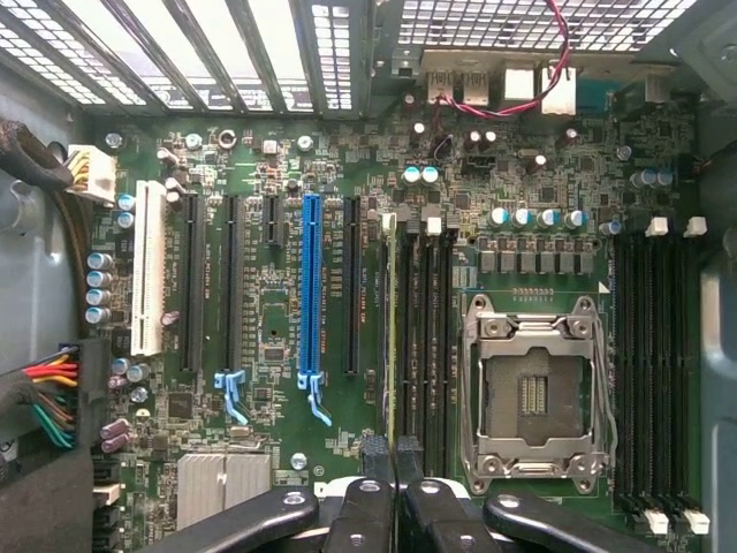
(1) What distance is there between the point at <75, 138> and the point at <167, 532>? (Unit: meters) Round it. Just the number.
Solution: 0.21
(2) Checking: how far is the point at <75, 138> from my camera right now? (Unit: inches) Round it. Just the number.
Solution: 9
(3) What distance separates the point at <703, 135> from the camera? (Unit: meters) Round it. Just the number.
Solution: 0.24
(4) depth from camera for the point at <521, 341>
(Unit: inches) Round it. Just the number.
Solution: 9
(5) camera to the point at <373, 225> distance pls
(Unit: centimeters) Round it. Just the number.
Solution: 24
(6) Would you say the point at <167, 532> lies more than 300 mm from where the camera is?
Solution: No
